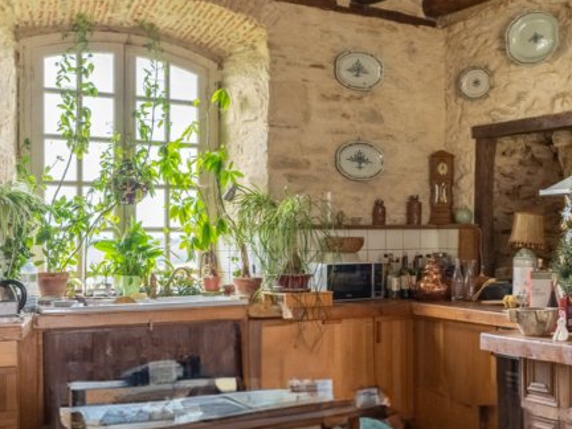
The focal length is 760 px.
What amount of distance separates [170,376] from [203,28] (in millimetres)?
2965

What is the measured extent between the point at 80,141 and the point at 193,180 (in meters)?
0.85

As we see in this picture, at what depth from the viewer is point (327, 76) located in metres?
5.52

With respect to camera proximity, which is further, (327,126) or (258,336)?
(327,126)

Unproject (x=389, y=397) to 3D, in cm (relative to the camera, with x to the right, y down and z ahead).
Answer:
(69, 120, 499)

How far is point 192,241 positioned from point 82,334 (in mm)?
1178

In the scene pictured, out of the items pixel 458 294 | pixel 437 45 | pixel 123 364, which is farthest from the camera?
pixel 437 45

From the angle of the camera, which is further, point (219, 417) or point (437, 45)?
point (437, 45)

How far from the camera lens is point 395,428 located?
3.65 metres

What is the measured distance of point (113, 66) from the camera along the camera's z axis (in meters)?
5.33

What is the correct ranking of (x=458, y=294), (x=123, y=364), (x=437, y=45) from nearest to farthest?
(x=123, y=364)
(x=458, y=294)
(x=437, y=45)

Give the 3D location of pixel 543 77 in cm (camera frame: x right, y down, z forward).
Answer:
(176, -94, 508)

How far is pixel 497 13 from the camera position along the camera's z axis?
5458mm

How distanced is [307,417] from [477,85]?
368 cm

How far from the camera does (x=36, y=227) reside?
4547mm

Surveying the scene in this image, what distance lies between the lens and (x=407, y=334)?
5.07m

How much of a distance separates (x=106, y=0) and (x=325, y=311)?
2.47 metres

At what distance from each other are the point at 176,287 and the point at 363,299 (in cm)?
121

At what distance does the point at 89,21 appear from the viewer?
17.1ft

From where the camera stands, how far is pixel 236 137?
18.5ft

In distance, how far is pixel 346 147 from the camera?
5561 mm

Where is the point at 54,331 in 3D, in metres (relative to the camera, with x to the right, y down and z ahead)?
(-1.20, 0.61, 4.10)

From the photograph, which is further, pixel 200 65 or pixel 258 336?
pixel 200 65
